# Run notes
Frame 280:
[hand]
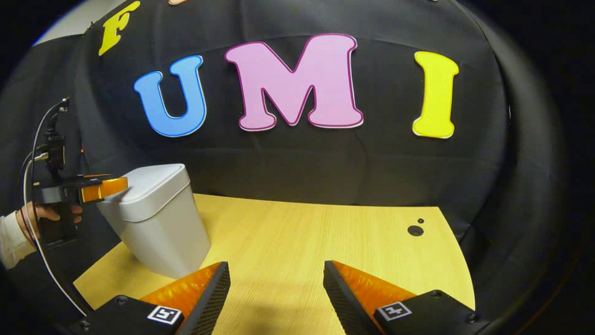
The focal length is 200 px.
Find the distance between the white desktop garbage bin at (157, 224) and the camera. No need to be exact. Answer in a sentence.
The camera is 30 cm from the white desktop garbage bin at (157, 224).
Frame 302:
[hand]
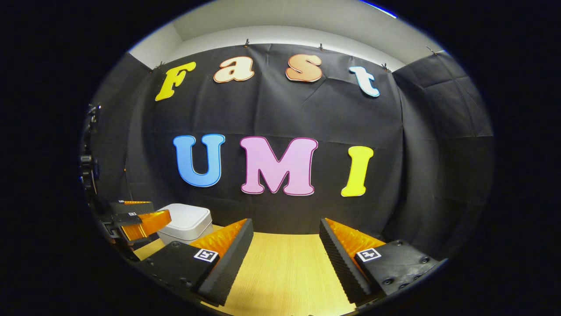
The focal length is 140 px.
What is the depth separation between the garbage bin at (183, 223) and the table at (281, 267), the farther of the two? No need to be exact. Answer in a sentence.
I'd say 13 cm.
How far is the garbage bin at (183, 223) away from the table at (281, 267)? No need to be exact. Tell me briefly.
~44 cm
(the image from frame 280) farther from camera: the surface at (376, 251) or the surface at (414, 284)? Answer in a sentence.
The surface at (376, 251) is the farther one.
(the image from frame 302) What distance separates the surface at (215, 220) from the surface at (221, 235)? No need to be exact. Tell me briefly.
~78 cm
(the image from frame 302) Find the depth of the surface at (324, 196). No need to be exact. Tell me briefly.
Depth: 65 cm.
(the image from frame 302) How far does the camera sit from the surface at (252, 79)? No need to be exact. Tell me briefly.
57 cm.
